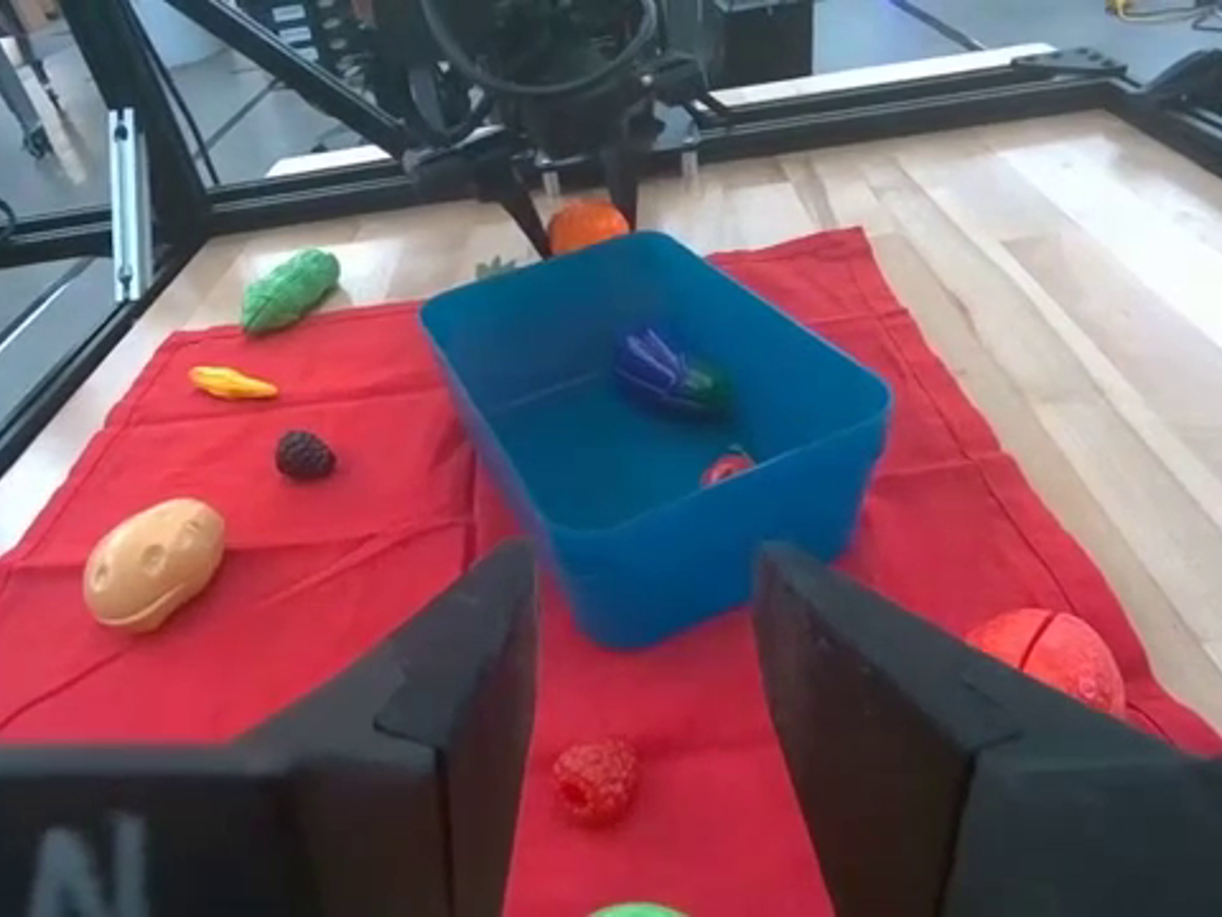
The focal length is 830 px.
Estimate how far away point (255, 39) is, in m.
0.61
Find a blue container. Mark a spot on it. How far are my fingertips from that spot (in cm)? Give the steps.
Where the fingertips would meet: pixel (651, 595), depth: about 10.9 cm
Blue container: pixel (650, 436), depth: about 39.1 cm
Ahead = object depth - fingertip depth = 39.1 - 10.9 = 28.2 cm
Right of the fingertips: about 2.7 cm
Down from the fingertips: about -2.7 cm
Total distance = sqrt(ahead^2 + right^2 + down^2) = sqrt(28.2^2 + 2.7^2 + (-2.7)^2) = 28.5 cm
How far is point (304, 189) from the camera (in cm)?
70.8
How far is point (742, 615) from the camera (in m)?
0.29
